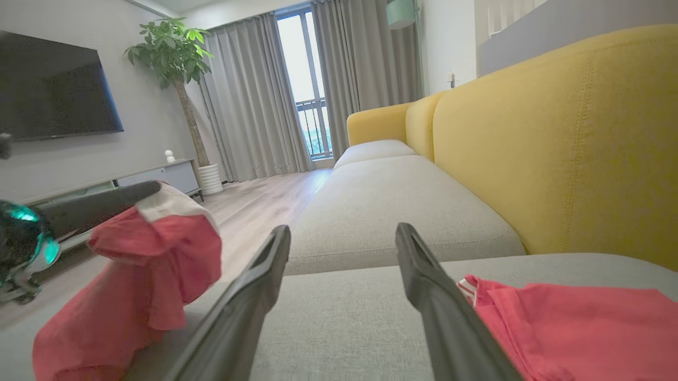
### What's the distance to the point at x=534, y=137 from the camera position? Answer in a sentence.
From the viewpoint of this photo, the point at x=534, y=137 is 19.5 inches away.

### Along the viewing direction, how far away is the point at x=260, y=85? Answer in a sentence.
Measured from the camera, the point at x=260, y=85 is 139.3 inches away.

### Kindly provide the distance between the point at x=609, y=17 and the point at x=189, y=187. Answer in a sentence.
The distance from the point at x=609, y=17 to the point at x=189, y=187 is 123.1 inches.

